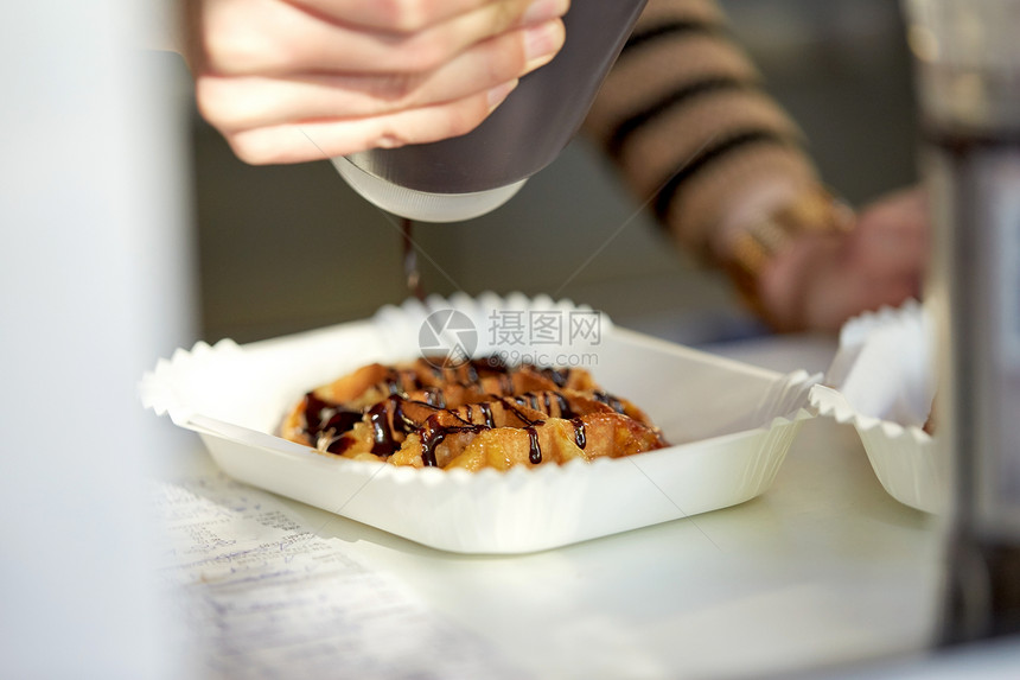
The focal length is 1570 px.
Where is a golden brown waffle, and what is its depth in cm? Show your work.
Pixel: (470, 418)
Edge pixels: (288, 414), (658, 432)
Apparent size = √((658 - 288)² + (432 - 414)²) = 370 px
Real size ≈ 11.2 cm
Depth = focal length · real size / apparent size = 1570 · 11.2 / 370 = 47.5 cm
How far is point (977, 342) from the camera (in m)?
0.351
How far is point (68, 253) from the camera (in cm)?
30.9
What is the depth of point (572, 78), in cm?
40.5
